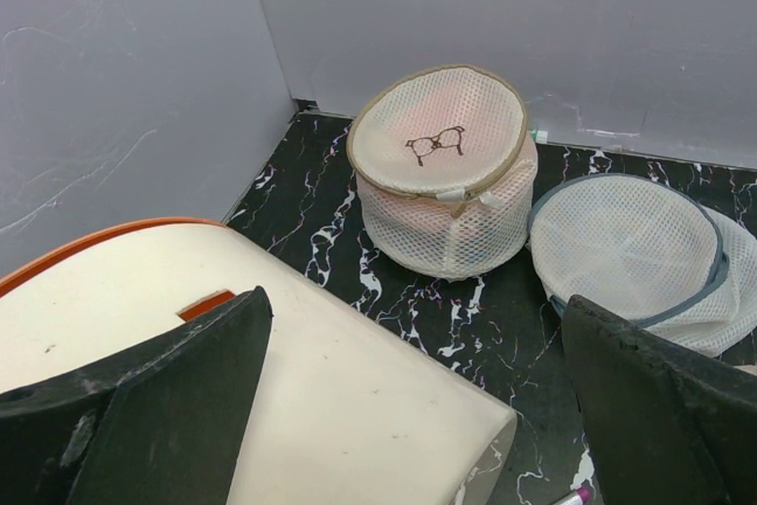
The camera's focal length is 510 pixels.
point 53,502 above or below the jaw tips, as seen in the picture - Below
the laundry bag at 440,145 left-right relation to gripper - Right
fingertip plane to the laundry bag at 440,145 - 28.5 centimeters
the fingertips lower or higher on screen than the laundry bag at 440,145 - Lower
